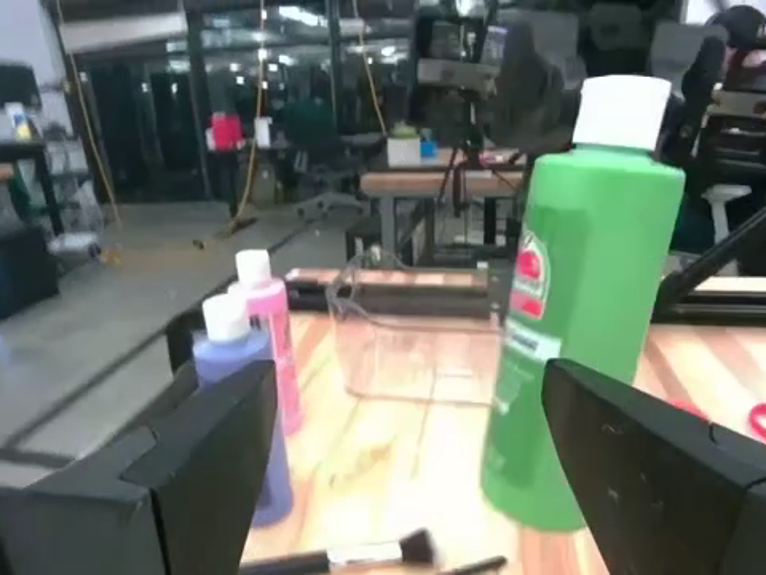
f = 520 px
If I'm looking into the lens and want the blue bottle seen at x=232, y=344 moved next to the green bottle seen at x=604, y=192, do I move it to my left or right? left
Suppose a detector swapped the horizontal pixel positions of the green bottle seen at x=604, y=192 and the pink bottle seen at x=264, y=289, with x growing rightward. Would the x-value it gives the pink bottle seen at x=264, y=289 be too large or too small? too large
